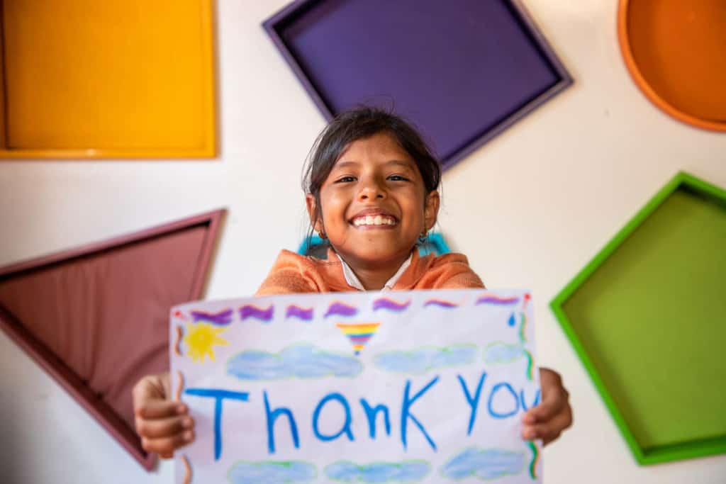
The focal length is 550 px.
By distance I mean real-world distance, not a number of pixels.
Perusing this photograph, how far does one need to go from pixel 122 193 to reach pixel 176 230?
143 millimetres

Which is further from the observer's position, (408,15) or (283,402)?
(408,15)

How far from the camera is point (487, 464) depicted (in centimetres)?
47

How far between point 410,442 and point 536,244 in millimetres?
860

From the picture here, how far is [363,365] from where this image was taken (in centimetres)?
47

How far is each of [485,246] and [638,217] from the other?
1.13 feet

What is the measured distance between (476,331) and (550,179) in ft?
2.80

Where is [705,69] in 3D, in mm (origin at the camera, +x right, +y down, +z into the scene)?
(784, -396, 1269)

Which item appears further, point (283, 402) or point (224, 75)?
point (224, 75)

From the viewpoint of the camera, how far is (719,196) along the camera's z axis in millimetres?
1228

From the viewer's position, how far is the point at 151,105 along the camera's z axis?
1212 mm

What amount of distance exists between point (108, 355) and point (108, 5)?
2.49 feet

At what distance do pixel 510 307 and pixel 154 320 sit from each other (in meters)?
0.93

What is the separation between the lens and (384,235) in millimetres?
666

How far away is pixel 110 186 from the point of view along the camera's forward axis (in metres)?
1.20

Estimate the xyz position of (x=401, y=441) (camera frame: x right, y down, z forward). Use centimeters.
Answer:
(3, 17, 47)

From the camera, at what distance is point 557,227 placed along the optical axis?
1.24 m

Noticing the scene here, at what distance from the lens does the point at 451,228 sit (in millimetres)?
1215

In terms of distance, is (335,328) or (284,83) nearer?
(335,328)

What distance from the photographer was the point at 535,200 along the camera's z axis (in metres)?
1.24

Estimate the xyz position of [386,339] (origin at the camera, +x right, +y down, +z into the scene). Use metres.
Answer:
(0.02, 0.08, 0.47)
